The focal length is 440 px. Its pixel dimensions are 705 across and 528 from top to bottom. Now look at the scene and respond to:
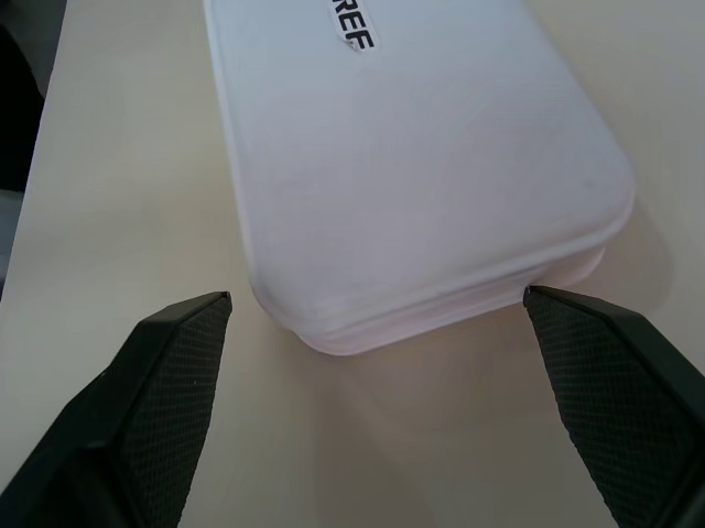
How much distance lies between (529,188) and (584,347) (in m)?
0.038

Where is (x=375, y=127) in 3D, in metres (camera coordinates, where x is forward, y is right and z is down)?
(0.109, 0.007, -0.034)

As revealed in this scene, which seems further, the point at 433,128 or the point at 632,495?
the point at 433,128

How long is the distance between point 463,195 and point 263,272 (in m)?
0.049

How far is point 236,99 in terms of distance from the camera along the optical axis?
0.118 metres

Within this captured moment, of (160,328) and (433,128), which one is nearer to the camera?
(160,328)

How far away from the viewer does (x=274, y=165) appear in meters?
0.106

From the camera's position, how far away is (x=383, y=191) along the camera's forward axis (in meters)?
0.103

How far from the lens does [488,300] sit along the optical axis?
0.096 m

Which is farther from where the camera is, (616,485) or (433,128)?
(433,128)

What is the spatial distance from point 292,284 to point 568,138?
71 mm

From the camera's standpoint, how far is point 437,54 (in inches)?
4.43

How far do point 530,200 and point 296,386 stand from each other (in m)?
0.073

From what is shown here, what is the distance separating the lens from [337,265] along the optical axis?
93mm

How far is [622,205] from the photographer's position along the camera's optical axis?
0.089 meters

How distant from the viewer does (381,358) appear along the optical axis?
112mm

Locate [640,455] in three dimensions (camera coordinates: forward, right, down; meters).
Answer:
(0.063, 0.043, 0.028)

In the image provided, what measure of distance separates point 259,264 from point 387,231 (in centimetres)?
3.0

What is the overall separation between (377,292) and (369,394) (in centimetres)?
3.2

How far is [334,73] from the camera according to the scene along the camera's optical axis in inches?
4.54

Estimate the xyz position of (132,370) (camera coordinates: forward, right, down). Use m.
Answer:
(0.062, -0.031, 0.015)
